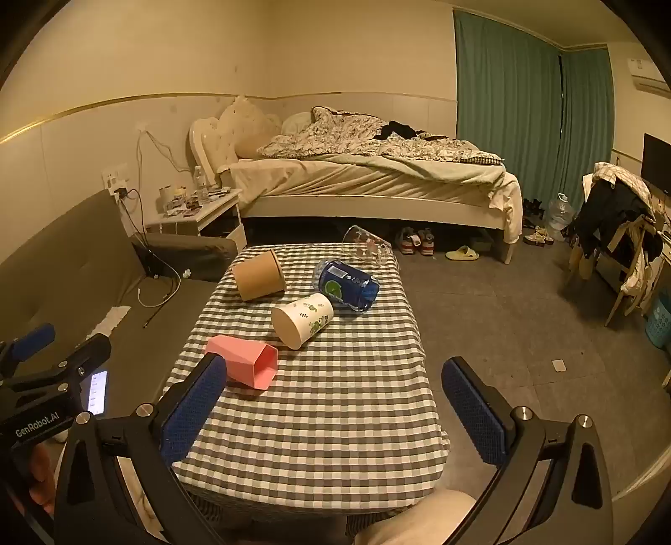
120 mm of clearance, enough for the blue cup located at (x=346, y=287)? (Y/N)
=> Y.
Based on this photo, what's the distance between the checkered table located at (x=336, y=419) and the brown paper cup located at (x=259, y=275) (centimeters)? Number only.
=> 28.4
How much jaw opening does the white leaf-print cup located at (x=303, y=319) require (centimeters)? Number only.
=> 6.1
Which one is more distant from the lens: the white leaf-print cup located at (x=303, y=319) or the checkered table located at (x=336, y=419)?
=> white leaf-print cup
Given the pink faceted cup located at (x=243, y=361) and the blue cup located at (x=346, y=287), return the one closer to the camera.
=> pink faceted cup
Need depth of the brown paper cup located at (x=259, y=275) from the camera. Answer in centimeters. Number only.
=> 45.7
